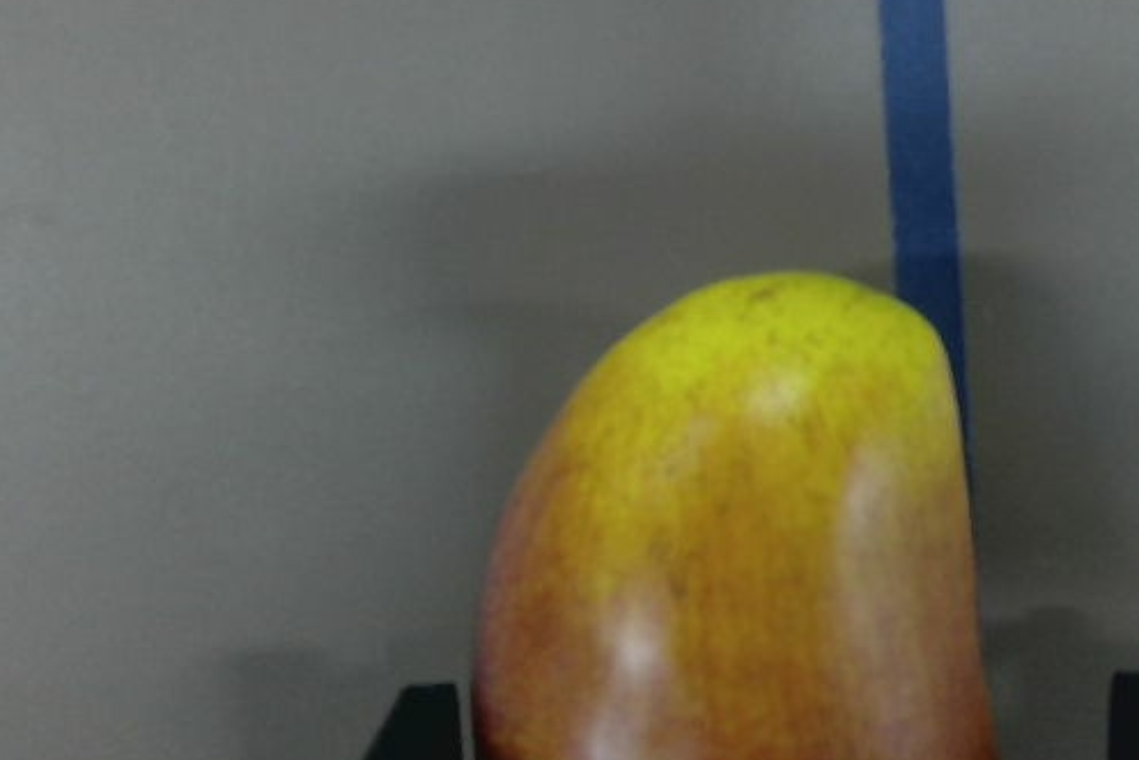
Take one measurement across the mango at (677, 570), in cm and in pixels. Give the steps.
Actual size ≈ 5.6 cm
Edges: (492, 570), (974, 570)
Size in pixels = 974 - 492 = 482 px
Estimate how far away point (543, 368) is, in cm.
16.0
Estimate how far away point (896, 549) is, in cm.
11.2
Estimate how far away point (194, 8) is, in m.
0.153
